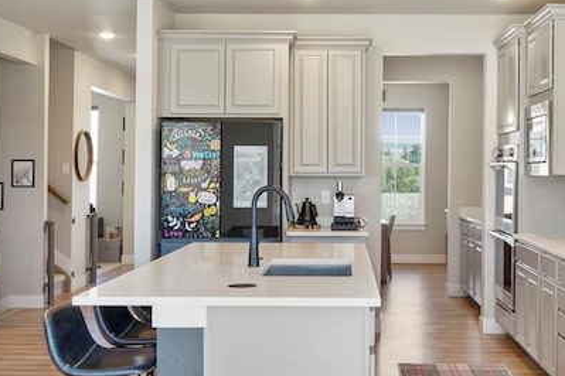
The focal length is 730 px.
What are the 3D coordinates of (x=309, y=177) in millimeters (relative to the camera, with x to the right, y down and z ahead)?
(232, -91, 6264)

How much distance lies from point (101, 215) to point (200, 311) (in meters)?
9.26

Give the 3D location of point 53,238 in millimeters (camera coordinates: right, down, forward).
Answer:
(-2307, 504, 7652)

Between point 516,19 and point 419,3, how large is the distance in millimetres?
978

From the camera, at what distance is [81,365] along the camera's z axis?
2.97m

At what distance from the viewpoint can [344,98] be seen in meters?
5.97

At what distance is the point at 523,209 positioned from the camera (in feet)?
17.8

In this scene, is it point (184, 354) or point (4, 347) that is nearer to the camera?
point (184, 354)

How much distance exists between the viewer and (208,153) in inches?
224

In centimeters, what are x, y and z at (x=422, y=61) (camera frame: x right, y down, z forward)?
(165, -149, 850)

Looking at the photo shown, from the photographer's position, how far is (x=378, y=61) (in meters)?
6.28

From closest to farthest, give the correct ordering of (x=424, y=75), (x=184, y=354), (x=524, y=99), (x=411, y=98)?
(x=184, y=354) < (x=524, y=99) < (x=424, y=75) < (x=411, y=98)

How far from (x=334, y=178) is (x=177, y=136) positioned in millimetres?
1424

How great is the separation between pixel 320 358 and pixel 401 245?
8.56 m

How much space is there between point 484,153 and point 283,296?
4091 mm

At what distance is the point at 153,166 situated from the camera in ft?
18.9

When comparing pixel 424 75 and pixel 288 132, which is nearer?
pixel 288 132

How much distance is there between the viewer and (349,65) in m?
5.95

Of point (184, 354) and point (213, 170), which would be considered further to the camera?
point (213, 170)

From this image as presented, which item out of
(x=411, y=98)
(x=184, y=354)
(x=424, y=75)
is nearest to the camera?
(x=184, y=354)

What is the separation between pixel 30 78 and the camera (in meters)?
7.61

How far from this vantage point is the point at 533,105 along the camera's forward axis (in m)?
5.29

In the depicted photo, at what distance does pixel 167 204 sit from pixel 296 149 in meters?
1.14
